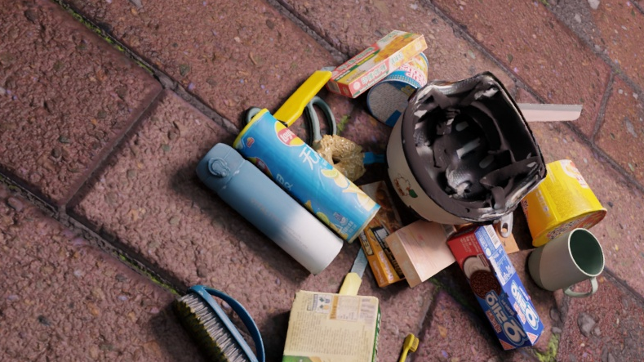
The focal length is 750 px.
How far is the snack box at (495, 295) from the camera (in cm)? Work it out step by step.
Opposite edges: (466, 228), (528, 346)
True span across the line of sight ≈ 20.9 cm
Apparent span = √((528 - 466)² + (346 - 228)²) = 133 px
Depth = focal length × true span / apparent span = 750 × 20.9 / 133 = 117.9 cm
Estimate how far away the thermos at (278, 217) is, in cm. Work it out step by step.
Opposite edges: (205, 154), (333, 261)
True span across the line of sight ≈ 22.7 cm
Apparent span = √((333 - 205)² + (261 - 154)²) = 167 px
Depth = focal length × true span / apparent span = 750 × 22.7 / 167 = 101.9 cm
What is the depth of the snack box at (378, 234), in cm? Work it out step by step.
Opposite edges: (378, 181), (382, 288)
True span across the line of sight ≈ 16.1 cm
Apparent span = √((382 - 378)² + (288 - 181)²) = 107 px
Depth = focal length × true span / apparent span = 750 × 16.1 / 107 = 112.9 cm
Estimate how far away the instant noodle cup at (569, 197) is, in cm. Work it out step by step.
Opposite edges: (531, 237), (606, 209)
True span across the line of sight ≈ 13.9 cm
Apparent span = √((606 - 531)² + (237 - 209)²) = 80 px
Depth = focal length × true span / apparent span = 750 × 13.9 / 80 = 130.3 cm
